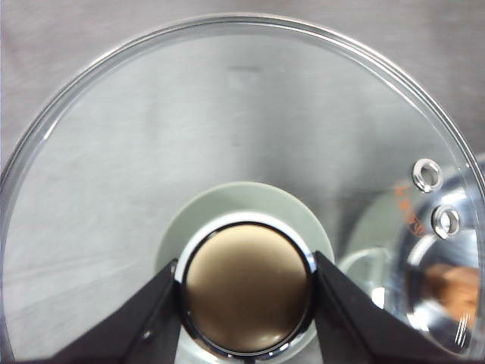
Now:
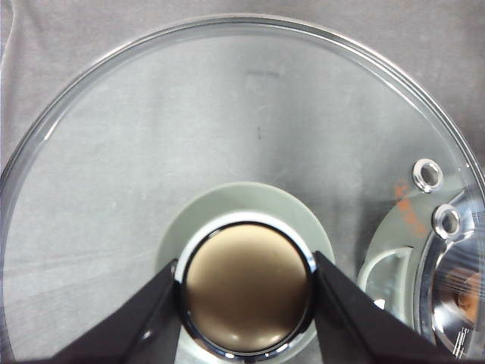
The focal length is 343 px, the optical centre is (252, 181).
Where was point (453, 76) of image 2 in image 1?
[425, 74]
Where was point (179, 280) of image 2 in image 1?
on the gripper
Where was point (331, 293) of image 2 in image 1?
on the gripper
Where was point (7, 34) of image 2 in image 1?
out of view
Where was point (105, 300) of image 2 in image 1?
[88, 315]
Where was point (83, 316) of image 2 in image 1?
[67, 332]
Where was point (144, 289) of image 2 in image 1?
on the gripper
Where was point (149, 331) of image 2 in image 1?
on the gripper
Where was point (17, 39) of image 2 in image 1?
out of view
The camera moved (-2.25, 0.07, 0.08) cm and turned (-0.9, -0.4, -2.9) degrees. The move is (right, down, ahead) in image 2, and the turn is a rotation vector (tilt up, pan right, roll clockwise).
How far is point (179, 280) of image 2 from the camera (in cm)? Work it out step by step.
In image 1: it moves with the camera, so can't triangulate
Estimated depth ≈ 10.7 cm
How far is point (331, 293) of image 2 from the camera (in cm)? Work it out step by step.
In image 1: it moves with the camera, so can't triangulate
Estimated depth ≈ 9.6 cm
